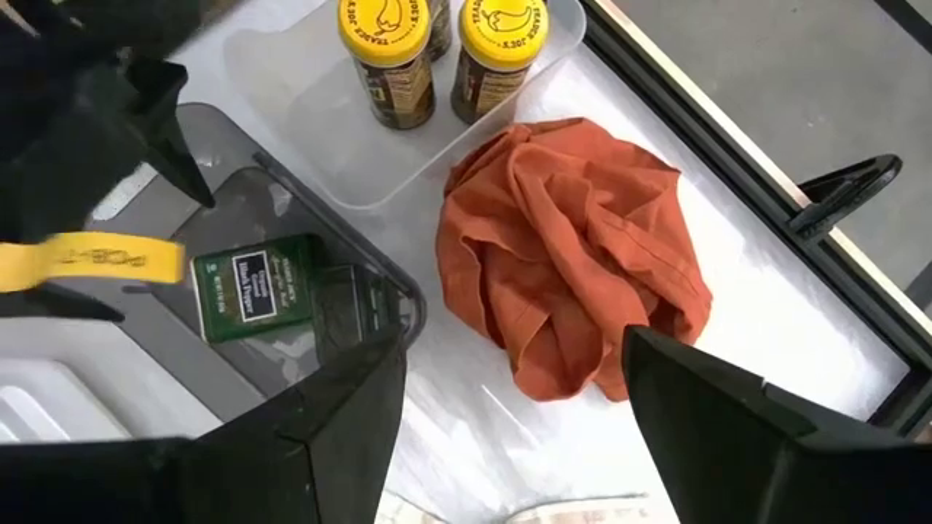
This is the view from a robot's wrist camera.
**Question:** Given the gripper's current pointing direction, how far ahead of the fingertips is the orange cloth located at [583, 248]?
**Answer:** 19.8 cm in the pointing direction.

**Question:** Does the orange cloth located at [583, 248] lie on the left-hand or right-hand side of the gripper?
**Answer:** Right, as far as I can tell.

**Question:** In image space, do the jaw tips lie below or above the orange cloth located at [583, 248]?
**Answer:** The jaw tips appear below the orange cloth located at [583, 248] in the picture.

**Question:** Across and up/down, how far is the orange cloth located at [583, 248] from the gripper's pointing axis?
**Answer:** Shift 5.9 cm to the right and 4.3 cm down.

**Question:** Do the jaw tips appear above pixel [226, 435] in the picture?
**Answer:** Yes.

